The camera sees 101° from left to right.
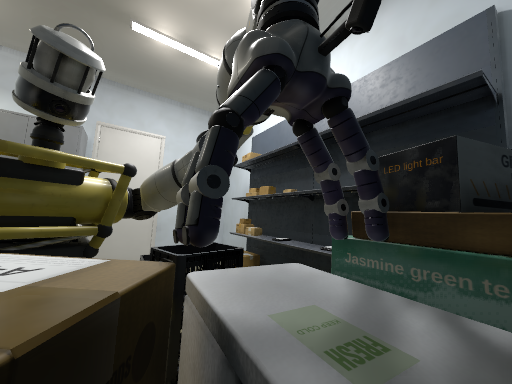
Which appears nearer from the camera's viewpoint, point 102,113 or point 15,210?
point 15,210

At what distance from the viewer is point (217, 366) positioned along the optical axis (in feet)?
0.500

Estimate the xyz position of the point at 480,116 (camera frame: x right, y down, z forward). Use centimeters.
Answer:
(117.8, -39.6, 110.0)

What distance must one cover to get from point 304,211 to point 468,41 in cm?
155.2

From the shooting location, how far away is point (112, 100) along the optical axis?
120.22 inches

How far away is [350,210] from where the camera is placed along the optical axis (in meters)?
1.671

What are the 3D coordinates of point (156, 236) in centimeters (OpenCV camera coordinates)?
(-153.8, 68.8, 324.2)

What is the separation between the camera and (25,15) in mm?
2080

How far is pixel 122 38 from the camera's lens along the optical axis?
2302 millimetres

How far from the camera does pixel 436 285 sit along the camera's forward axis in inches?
9.50

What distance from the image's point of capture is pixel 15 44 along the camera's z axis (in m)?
2.464

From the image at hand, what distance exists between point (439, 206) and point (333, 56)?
91.44 inches

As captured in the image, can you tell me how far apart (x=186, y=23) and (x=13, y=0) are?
155.4cm

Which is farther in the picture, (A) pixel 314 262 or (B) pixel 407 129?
(A) pixel 314 262

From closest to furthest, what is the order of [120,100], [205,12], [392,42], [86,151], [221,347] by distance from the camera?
[221,347], [392,42], [205,12], [86,151], [120,100]

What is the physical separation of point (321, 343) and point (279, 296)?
0.076 meters

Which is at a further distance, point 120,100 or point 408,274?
point 120,100

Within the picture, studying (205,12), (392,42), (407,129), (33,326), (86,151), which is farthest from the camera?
(86,151)

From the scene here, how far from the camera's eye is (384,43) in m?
1.645

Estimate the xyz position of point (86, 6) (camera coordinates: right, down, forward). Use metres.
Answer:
(-1.580, -1.729, 1.955)

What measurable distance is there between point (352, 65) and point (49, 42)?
2.063 meters

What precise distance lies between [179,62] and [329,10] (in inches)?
70.15

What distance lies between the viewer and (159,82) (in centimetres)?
305.8
